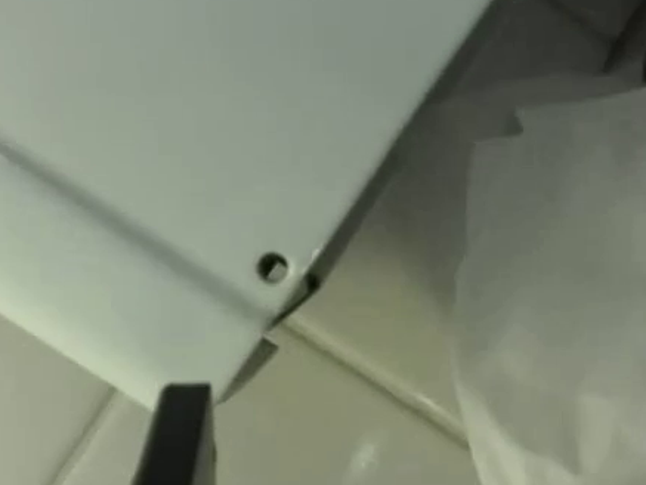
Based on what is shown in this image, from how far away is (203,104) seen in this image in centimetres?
16.8

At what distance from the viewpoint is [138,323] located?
0.578 ft

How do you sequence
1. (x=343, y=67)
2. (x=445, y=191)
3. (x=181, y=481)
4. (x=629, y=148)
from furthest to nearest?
(x=445, y=191) → (x=629, y=148) → (x=343, y=67) → (x=181, y=481)

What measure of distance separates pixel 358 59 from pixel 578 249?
6.4cm

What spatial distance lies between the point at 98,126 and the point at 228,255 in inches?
1.12

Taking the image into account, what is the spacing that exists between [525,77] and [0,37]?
15.7cm

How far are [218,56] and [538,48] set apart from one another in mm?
142

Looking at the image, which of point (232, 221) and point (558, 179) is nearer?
point (232, 221)

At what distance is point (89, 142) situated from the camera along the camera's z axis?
0.558 feet

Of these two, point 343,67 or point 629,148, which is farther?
point 629,148

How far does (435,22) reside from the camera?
0.163 metres

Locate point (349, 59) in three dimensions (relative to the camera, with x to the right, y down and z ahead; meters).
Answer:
(0.004, -0.028, 0.165)

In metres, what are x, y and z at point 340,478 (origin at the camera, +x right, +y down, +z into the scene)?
(0.004, 0.061, 0.278)

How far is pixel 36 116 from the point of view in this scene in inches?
6.67

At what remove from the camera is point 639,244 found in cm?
20.1

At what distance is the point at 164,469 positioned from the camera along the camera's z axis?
0.128 metres

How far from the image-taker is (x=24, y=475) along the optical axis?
0.893ft

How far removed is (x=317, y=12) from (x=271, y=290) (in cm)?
4.4

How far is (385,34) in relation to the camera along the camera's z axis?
164 mm

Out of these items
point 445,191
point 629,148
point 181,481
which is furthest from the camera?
point 445,191

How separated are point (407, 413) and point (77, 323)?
124mm

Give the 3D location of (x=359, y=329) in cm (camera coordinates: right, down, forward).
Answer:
(0.9, 2.2, 27.9)

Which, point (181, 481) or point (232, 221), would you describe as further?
point (232, 221)
